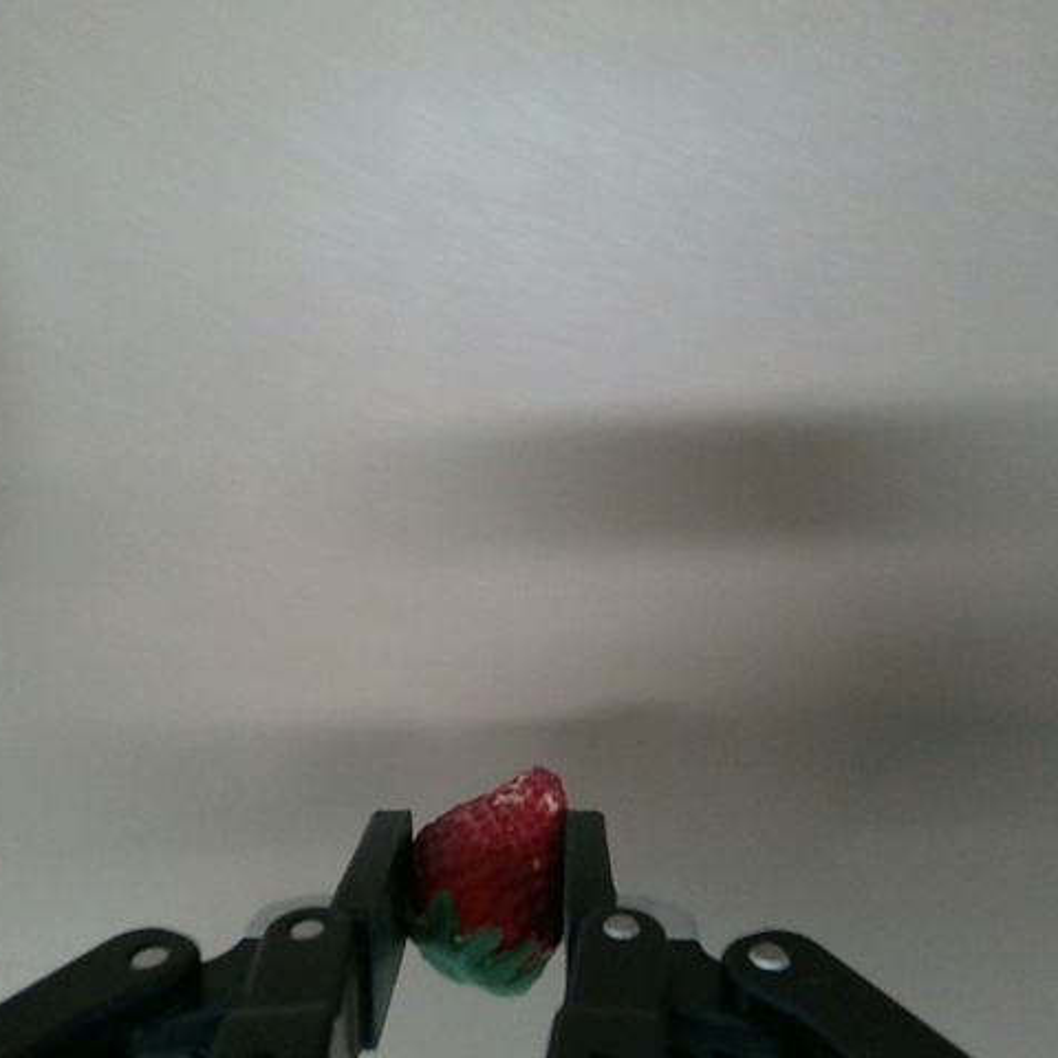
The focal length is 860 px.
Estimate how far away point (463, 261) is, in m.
0.190
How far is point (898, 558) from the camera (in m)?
0.191
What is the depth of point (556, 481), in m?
0.199
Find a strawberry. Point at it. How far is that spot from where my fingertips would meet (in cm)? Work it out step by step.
Where the fingertips would meet: at (484, 861), depth ~ 16.4 cm
Strawberry: at (490, 891), depth ~ 14.1 cm
Ahead = object depth - fingertip depth = 14.1 - 16.4 = -2.3 cm
Right of the fingertips ~ 0.2 cm
Down from the fingertips ~ -0.4 cm
Straight-line distance = sqrt(ahead**2 + right**2 + down**2) = sqrt((-2.3)**2 + 0.2**2 + (-0.4)**2) = 2.3 cm
